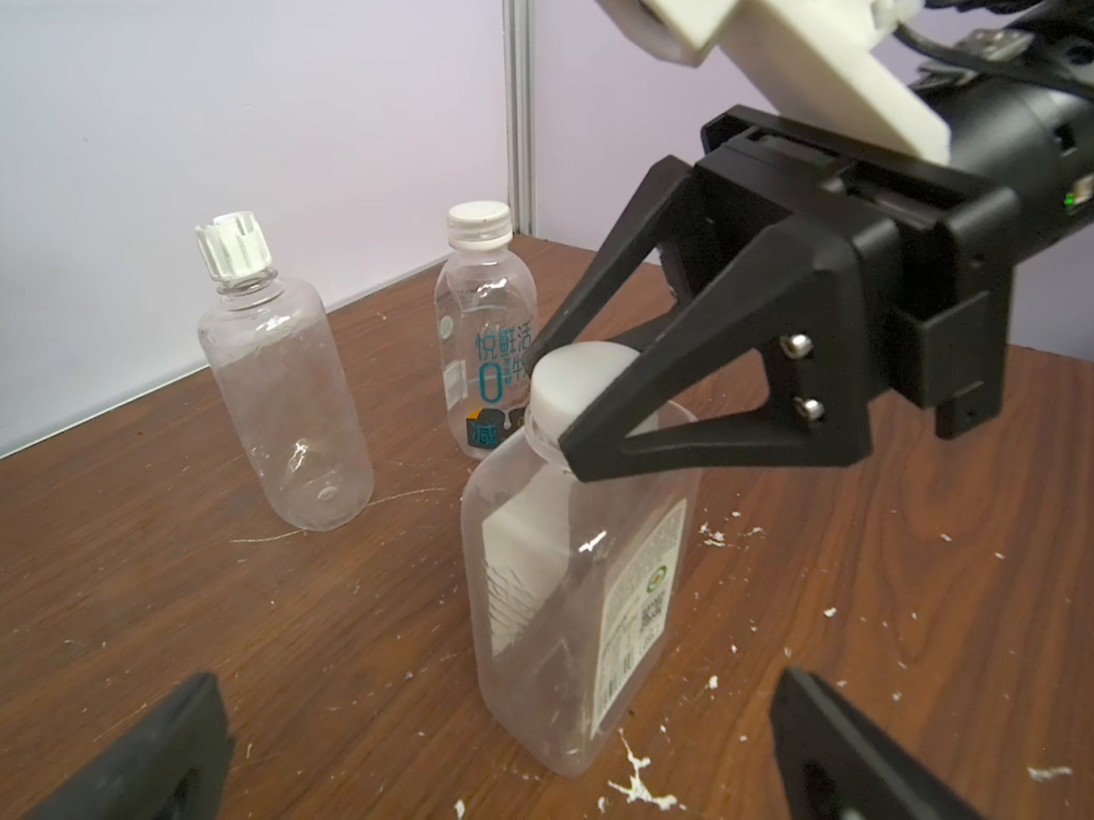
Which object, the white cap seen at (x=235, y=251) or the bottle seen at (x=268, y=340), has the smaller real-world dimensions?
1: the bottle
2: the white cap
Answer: 2
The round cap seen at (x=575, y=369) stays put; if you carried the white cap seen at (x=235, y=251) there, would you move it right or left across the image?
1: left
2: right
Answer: 2
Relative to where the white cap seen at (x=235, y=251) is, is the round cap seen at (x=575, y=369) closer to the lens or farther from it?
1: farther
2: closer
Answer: 2
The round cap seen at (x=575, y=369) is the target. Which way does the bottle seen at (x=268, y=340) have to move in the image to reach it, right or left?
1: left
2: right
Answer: 2
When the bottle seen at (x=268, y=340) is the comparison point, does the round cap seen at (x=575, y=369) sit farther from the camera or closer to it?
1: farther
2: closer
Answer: 2
